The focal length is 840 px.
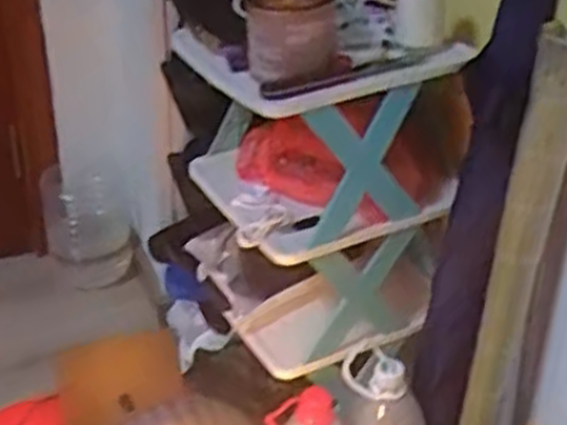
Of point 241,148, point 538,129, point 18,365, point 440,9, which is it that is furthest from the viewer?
point 18,365

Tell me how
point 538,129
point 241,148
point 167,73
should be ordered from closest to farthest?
point 538,129
point 241,148
point 167,73

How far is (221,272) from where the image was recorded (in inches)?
41.18

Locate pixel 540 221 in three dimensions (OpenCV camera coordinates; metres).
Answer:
(0.260, 0.009, 0.854)

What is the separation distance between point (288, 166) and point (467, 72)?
22.4cm

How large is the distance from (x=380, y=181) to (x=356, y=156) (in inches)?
1.96

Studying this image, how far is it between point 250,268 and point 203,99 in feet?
0.735

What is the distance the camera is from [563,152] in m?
0.822

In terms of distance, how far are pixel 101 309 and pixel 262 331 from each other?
0.521 meters

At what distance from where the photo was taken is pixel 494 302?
89.8 centimetres

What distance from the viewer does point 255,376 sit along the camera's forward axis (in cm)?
116.0

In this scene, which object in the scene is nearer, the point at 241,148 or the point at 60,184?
the point at 241,148

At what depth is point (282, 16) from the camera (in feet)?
2.654

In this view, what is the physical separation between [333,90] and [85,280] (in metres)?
0.822

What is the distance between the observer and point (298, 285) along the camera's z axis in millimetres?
1035

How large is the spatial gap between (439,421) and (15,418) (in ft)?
1.595

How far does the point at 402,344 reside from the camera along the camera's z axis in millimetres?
1009

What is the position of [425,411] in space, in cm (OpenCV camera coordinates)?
(16.9, 23.7, 100.2)

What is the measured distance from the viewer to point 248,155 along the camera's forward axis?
1.011 metres

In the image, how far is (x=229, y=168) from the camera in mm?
1036

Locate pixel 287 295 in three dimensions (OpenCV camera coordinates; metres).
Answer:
(0.005, 0.101, 1.034)

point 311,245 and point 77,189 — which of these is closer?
point 311,245
